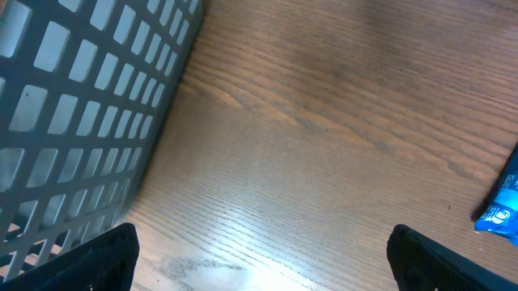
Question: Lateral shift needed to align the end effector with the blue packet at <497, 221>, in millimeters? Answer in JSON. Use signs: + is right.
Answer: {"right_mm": 242}

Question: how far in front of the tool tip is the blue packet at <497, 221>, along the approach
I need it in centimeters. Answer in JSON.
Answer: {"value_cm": 13.4}

